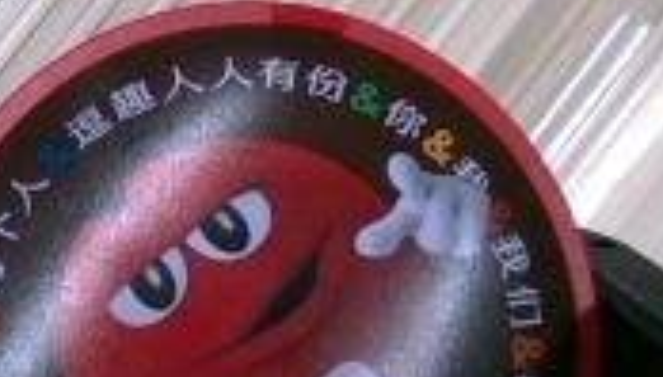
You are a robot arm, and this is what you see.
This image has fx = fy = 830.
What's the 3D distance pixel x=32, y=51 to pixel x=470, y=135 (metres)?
roughly 0.131 metres

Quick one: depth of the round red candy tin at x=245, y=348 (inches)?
roughly 2.6 inches

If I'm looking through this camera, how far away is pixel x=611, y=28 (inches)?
roughly 8.1 inches

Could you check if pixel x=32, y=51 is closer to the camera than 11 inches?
yep

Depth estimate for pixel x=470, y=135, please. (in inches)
roughly 2.8 inches

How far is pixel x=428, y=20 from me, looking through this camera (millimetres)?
roughly 196 millimetres

